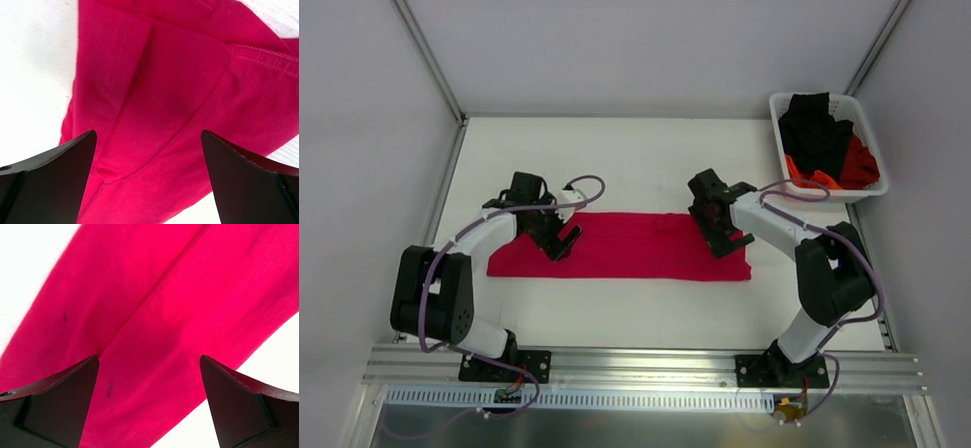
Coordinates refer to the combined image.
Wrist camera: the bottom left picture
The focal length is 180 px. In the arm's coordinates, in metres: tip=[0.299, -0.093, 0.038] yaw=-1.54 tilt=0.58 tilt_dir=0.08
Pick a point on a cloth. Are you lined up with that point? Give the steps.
Cloth: at (154, 331)
Spot straight below the gripper: (145, 349)
Offset right in the picture ≈ 0.008 m
Offset up in the picture ≈ 0.018 m
Picture right, in the arm's axes = (cos(yaw), sin(yaw)) = (cos(-1.54), sin(-1.54)) = (0.031, -1.000)
Picture up, in the arm's axes = (-sin(yaw), cos(yaw)) = (1.000, 0.031)
Move = offset right × picture right + offset up × picture up = 0.008 × (0.031, -1.000) + 0.018 × (1.000, 0.031) = (0.018, -0.007) m
New position = tip + move = (0.299, -0.093) + (0.018, -0.007) = (0.317, -0.100) m
Distance to move = √(0.018² + (-0.007)²) = 0.019 m
Lined up (within 0.02 m)? 0.019 < 0.02, so yes
